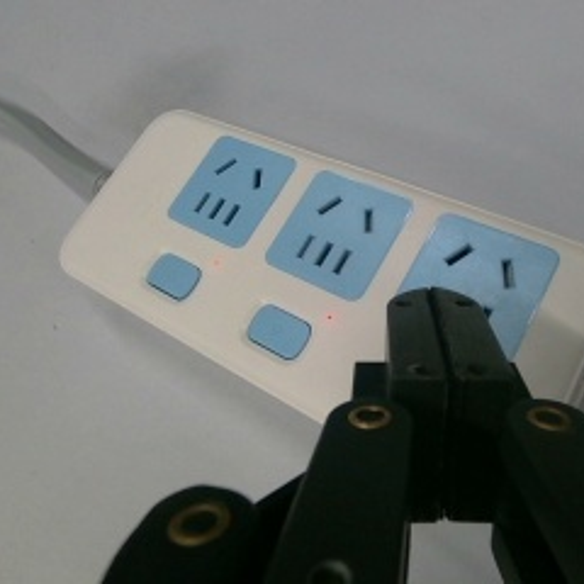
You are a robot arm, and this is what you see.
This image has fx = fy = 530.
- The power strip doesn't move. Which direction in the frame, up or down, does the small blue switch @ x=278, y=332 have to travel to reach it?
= up
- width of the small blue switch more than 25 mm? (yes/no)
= no
